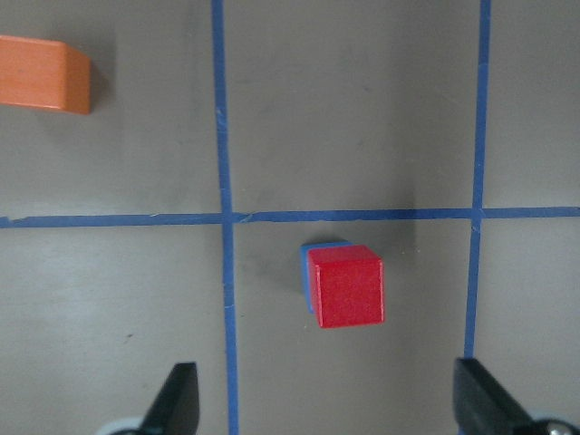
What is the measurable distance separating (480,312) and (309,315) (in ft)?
0.561

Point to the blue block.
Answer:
(305,265)

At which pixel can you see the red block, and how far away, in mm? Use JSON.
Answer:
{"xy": [346, 285], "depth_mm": 301}

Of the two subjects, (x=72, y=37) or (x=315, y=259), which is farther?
(x=72, y=37)

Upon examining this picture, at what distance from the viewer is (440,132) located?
0.388 meters

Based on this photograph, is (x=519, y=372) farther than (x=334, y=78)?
Yes

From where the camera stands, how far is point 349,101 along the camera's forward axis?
0.377m

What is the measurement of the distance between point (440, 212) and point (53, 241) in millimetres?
355

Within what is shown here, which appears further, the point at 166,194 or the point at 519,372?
the point at 519,372

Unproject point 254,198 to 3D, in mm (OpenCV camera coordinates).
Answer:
(-34, -17, 383)

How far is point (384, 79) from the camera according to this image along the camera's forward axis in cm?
37.7

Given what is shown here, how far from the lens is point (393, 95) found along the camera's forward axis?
37.9cm

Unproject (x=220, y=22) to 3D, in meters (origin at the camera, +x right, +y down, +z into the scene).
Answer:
(-0.061, -0.166, 0.358)

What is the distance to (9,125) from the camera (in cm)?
35.6

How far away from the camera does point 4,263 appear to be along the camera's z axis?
37.3 centimetres

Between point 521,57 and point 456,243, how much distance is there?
18.0 cm

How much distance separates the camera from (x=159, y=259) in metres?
0.384

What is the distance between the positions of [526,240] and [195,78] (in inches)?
13.65

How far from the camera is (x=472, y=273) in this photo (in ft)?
1.349
